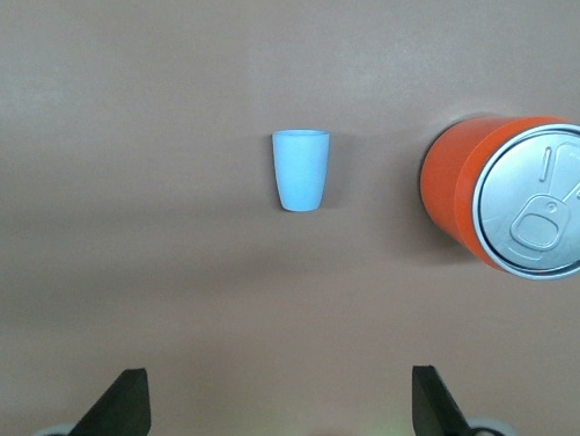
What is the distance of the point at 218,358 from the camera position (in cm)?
73.8

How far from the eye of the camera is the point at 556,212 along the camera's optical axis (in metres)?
0.447

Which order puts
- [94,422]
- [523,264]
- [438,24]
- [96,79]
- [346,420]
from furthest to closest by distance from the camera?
1. [346,420]
2. [96,79]
3. [438,24]
4. [523,264]
5. [94,422]

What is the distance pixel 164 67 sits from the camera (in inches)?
25.30

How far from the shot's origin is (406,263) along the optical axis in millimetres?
682

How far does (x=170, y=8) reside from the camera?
0.624 meters

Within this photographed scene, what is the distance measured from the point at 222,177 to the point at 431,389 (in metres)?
0.572

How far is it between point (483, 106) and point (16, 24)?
67.3 centimetres

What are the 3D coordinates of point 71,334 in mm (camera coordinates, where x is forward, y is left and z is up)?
(746, 356, -190)

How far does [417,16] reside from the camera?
603 millimetres

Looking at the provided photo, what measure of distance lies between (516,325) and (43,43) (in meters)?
0.825

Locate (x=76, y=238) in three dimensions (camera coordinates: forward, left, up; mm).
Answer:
(708, 330, -31)

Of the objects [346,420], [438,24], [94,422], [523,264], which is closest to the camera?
[94,422]

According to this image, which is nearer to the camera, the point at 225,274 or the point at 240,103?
the point at 240,103

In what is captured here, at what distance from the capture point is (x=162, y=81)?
25.48 inches

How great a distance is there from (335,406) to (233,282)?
0.269m

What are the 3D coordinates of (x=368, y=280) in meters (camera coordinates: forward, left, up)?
(0.692, -0.122, -0.096)

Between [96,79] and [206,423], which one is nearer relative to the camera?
[96,79]

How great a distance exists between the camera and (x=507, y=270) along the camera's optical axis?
1.528 feet

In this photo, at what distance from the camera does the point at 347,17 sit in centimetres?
61.0

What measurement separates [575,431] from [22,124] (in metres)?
1.003

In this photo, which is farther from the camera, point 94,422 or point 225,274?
point 225,274

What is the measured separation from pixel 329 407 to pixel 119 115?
56.6 centimetres
